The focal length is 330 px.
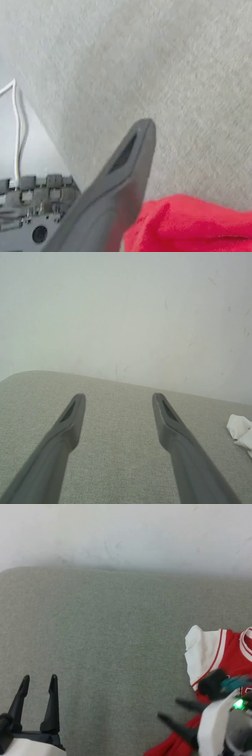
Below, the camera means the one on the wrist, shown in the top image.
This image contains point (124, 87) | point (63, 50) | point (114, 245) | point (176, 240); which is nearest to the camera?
point (114, 245)

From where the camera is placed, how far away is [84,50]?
300 mm

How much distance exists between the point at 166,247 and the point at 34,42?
0.244 m

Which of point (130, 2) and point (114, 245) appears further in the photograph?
point (130, 2)

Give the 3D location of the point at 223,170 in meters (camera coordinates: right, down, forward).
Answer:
(0.058, 0.028, 0.198)

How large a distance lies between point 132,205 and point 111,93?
0.186 metres

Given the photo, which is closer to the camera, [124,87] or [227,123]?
[227,123]

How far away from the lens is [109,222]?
82 millimetres

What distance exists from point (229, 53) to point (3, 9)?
0.966ft

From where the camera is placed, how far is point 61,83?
0.310 metres

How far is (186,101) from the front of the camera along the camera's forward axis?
224mm

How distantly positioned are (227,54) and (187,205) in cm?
10.1

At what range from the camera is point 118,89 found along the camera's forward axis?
26.6 centimetres

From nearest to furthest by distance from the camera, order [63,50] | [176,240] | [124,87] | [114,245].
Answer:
1. [114,245]
2. [176,240]
3. [124,87]
4. [63,50]

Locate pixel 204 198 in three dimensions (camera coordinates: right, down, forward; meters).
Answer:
(0.047, 0.045, 0.203)

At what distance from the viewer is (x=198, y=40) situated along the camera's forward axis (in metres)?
0.229

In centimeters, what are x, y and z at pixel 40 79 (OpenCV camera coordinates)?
(-7.6, -4.3, 33.0)

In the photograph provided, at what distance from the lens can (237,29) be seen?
0.211m

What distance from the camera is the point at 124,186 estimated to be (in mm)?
88

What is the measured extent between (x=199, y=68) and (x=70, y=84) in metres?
0.125

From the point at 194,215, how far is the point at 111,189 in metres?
0.108

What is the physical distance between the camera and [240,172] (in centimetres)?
19.1
